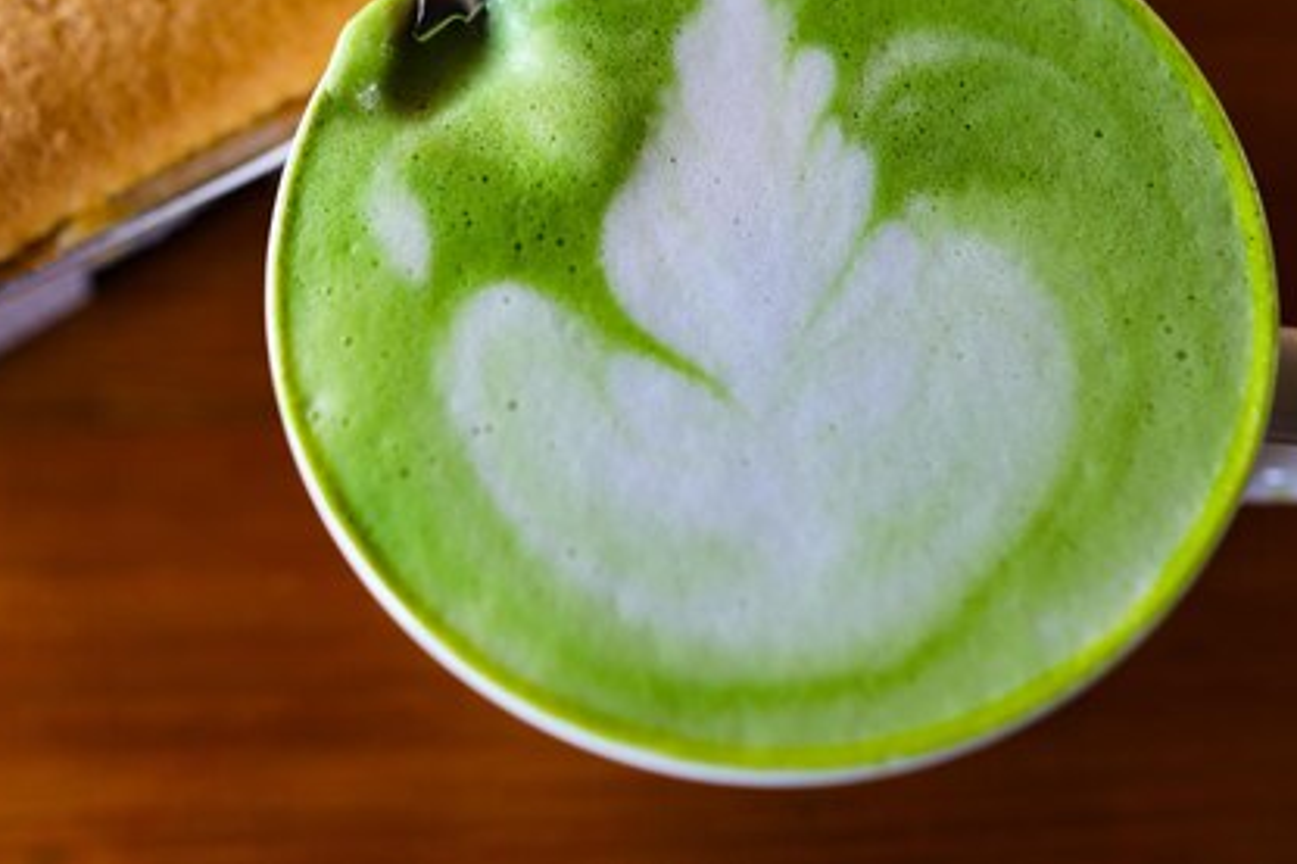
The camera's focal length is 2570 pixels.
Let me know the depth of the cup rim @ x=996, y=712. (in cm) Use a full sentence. Measured from the camera, the cup rim @ x=996, y=712 is 23.7 centimeters away.
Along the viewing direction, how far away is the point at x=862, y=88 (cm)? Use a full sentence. Measured from the camera, the point at x=862, y=88 is 25.8 centimeters away.
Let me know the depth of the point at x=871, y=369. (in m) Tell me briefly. The point at x=871, y=369 is at a depth of 0.248 meters.
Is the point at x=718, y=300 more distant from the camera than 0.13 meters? yep
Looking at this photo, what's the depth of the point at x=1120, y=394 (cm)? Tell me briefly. The point at x=1120, y=394 sits 24.8 centimeters from the camera.
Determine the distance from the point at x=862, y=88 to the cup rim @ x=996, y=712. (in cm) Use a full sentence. The actual distance between the point at x=862, y=88 and the cup rim @ x=996, y=712 is close to 6.3 centimeters.
